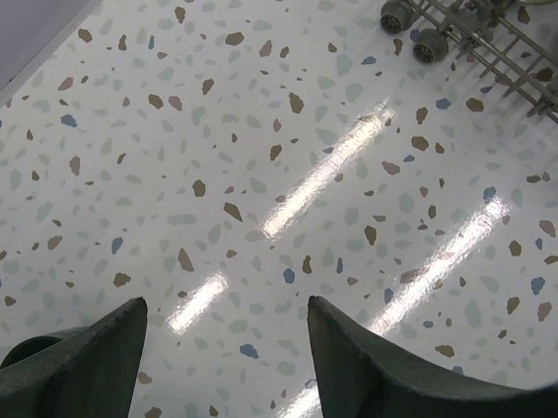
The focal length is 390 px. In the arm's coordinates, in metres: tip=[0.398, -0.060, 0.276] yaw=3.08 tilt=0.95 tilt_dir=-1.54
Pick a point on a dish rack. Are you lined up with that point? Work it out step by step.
Dish rack: pixel (466, 22)
Where the gripper would land, going straight down: (266, 287)
Gap right in the image ≈ 0.178 m
Gap up in the image ≈ 0.231 m
Image right, in the arm's axes = (cos(yaw), sin(yaw)) = (cos(3.08), sin(3.08)) = (-0.998, 0.062)
Image up, in the arm's axes = (-sin(yaw), cos(yaw)) = (-0.062, -0.998)
Move = gap right · image right + gap up · image up = 0.178 · (-0.998, 0.062) + 0.231 · (-0.062, -0.998) = (-0.192, -0.220) m
Goal = tip + move = (0.398, -0.060) + (-0.192, -0.220) = (0.206, -0.280) m
Distance to move = √((-0.192)² + (-0.220)²) = 0.292 m
Lined up (within 0.02 m)? 0.292 ≥ 0.02, so no
